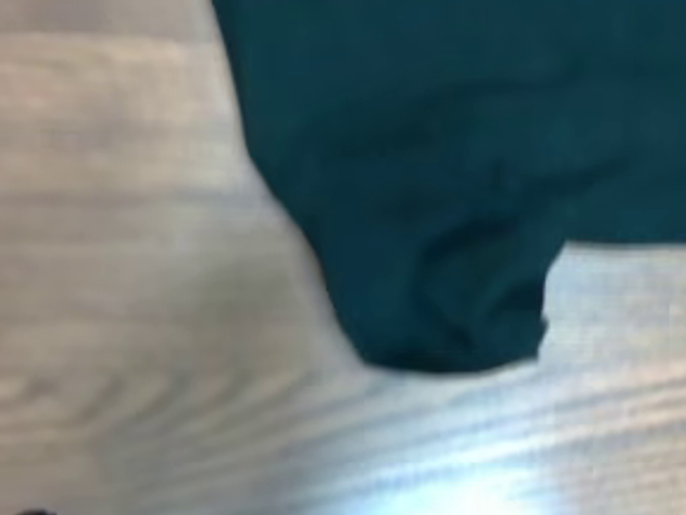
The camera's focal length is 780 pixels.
How far apart, point to point, are the surface at <513, 458> and the surface at <132, 370>, in millimeters? 196 millimetres
How far from the camera would you say the surface at <132, 370> is, in millimeters? Close to 392 millimetres.
What's the camera depth reading for the surface at <79, 75>, in millimeters? Approximately 383 millimetres.
depth from camera for the surface at <129, 20>
Use millimeters. 381 millimetres or so.
